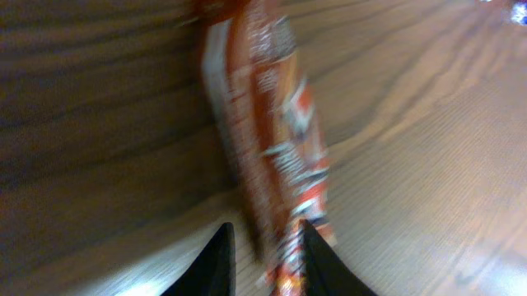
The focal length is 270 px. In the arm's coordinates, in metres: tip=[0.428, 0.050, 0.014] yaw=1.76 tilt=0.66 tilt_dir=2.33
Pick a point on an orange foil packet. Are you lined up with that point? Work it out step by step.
Orange foil packet: at (255, 81)
Spot straight below the gripper: (232, 225)
Gap right in the image ≈ 0.002 m
Gap up in the image ≈ 0.059 m
Image right, in the arm's axes = (cos(yaw), sin(yaw)) = (cos(1.76), sin(1.76)) = (-0.188, 0.982)
Image up, in the arm's axes = (-sin(yaw), cos(yaw)) = (-0.982, -0.188)
Move = gap right * image right + gap up * image up = 0.002 * (-0.188, 0.982) + 0.059 * (-0.982, -0.188) = (-0.058, -0.009) m
Goal = tip + move = (0.428, 0.050) + (-0.058, -0.009) = (0.370, 0.041) m
Length of the move = sqrt((-0.058)^2 + (-0.009)^2) = 0.059 m
Lined up (within 0.02 m)? 0.059 >= 0.02, so no
